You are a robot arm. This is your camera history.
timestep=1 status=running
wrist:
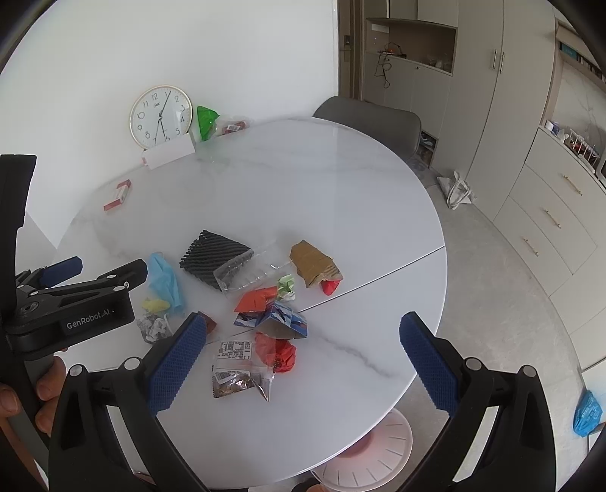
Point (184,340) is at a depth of 9 cm.
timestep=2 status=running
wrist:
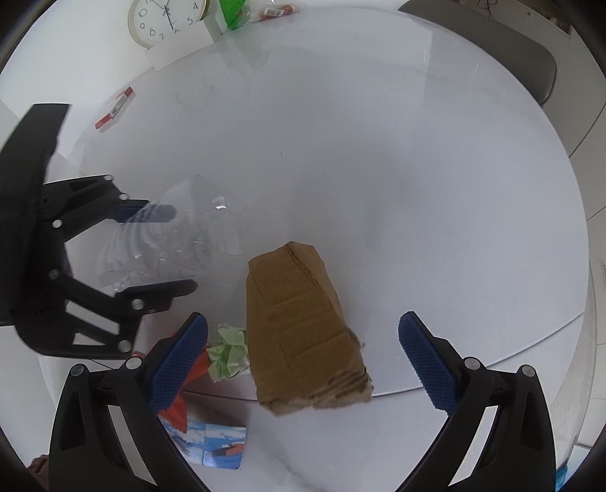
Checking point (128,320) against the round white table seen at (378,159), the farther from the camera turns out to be the round white table seen at (378,159).
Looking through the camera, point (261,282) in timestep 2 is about 12 cm away.
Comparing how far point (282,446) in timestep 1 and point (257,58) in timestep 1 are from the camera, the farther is point (257,58) in timestep 1.
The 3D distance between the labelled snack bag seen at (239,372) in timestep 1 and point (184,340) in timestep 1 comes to 22 cm.
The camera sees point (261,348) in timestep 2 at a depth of 10 cm.
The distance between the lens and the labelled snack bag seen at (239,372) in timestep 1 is 27 cm.
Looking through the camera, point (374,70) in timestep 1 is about 187 cm away.
